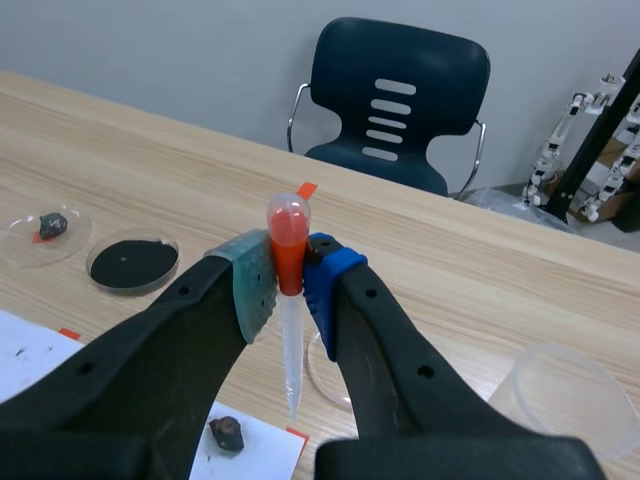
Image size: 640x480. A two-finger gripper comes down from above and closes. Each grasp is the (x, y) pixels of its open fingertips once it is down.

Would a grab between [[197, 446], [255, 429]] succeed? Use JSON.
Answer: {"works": true}

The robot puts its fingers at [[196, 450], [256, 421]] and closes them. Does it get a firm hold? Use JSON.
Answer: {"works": true}

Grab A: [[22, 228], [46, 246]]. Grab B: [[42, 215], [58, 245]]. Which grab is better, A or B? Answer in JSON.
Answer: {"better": "B", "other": "slips"}

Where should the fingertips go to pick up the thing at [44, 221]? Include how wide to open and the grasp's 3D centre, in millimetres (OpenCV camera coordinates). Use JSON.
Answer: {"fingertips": [[29, 232], [78, 222]], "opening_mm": 48, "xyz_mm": [-301, -12, 428]}

